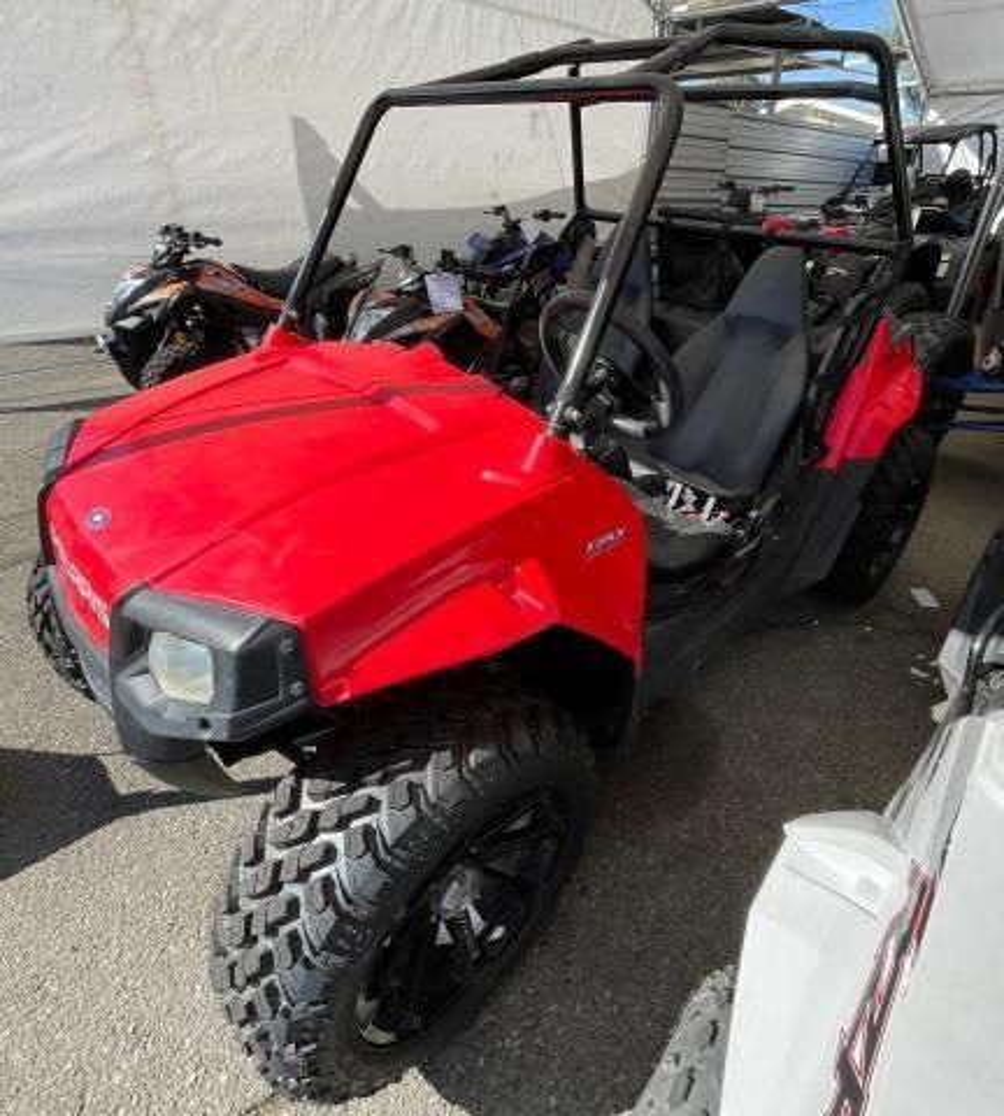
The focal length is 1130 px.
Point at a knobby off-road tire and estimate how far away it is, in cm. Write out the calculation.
Position in the image: (384, 884)
Opposite edges: (254, 1061), (524, 694)
Apparent size = sqrt((524 - 254)^2 + (1061 - 694)^2) = 456 px
Physical size ≈ 62.2 cm
Distance from the camera = focal length * physical size / apparent size = 1130 * 62.2 / 456 = 154.1 cm
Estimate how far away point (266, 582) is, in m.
1.45
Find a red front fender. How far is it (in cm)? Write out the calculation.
Position in the image: (496, 587)
Opposite edges: (312, 668), (642, 524)
Apparent size = sqrt((642 - 312)^2 + (668 - 524)^2) = 360 px
Physical size ≈ 50.2 cm
Distance from the camera = focal length * physical size / apparent size = 1130 * 50.2 / 360 = 157.6 cm
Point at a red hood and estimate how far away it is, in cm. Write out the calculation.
Position in the image: (289, 477)
Opposite edges: (52, 524), (563, 445)
Apparent size = sqrt((563 - 52)^2 + (524 - 445)^2) = 517 px
Physical size ≈ 77.5 cm
Distance from the camera = focal length * physical size / apparent size = 1130 * 77.5 / 517 = 169.4 cm
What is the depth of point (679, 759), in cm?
241.4
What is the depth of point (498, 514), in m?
1.60
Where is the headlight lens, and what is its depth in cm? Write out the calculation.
Position in the image: (182, 668)
Opposite edges: (152, 635), (210, 700)
Apparent size = sqrt((210 - 152)^2 + (700 - 635)^2) = 87 px
Physical size ≈ 11.2 cm
Distance from the camera = focal length * physical size / apparent size = 1130 * 11.2 / 87 = 145.5 cm
